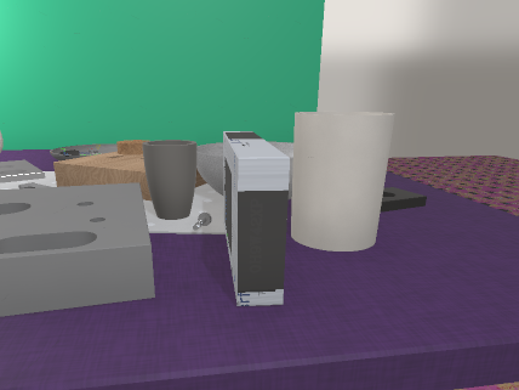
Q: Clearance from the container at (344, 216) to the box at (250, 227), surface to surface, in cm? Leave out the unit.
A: 3
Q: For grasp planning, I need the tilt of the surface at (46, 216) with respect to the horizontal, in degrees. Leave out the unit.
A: 0
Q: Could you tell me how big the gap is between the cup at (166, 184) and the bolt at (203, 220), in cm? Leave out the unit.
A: 2
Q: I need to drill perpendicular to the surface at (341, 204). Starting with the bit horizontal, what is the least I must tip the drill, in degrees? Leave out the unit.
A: 1
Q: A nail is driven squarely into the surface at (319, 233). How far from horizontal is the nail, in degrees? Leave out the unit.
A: 1
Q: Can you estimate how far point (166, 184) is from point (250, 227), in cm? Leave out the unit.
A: 17
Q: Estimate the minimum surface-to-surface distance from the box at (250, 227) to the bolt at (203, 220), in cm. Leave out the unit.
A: 1
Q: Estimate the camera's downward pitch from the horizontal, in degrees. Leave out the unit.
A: 14
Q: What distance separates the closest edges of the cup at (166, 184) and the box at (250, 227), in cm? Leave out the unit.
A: 3
